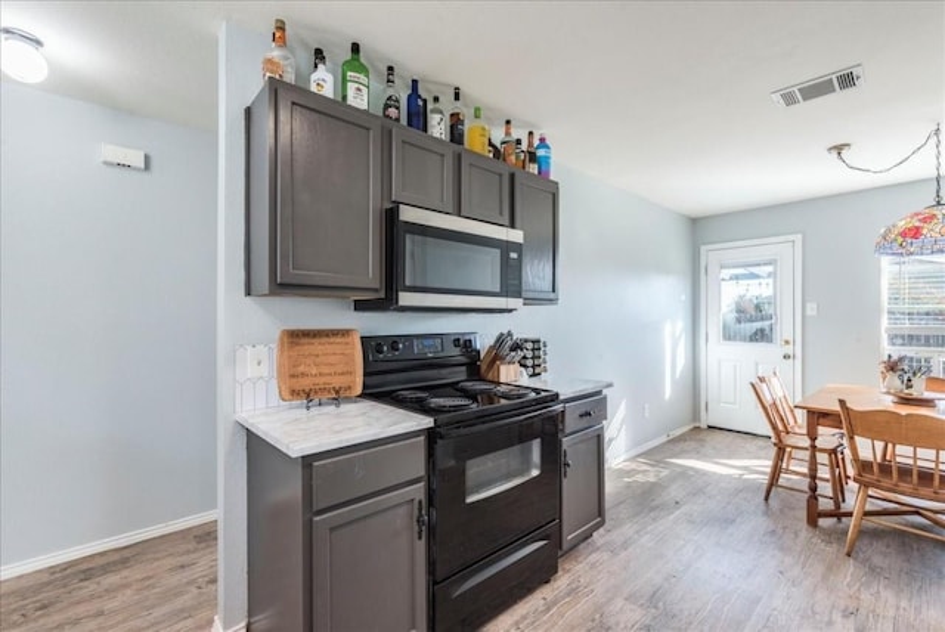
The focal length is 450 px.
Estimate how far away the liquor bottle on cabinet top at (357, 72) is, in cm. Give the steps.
Opposite edges: (355, 41), (355, 107)
Physical size ≈ 27.3 cm
Size in the image = 107 - 41 = 66 px
Depth = focal length · physical size / size in the image = 450 · 27.3 / 66 = 186.1 cm
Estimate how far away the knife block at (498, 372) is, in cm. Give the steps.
Opposite edges: (482, 372), (520, 373)
Physical size ≈ 21.2 cm
Size in the image = √((520 - 482)² + (373 - 372)²) = 38 px
Depth = focal length · physical size / size in the image = 450 · 21.2 / 38 = 251.1 cm
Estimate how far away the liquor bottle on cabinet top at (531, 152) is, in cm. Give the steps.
Opposite edges: (531, 130), (531, 173)
Physical size ≈ 26.1 cm
Size in the image = 173 - 130 = 43 px
Depth = focal length · physical size / size in the image = 450 · 26.1 / 43 = 273.1 cm
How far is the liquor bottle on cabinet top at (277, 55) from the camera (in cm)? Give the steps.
Opposite edges: (279, 18), (279, 79)
Physical size ≈ 23.1 cm
Size in the image = 79 - 18 = 61 px
Depth = focal length · physical size / size in the image = 450 · 23.1 / 61 = 170.4 cm
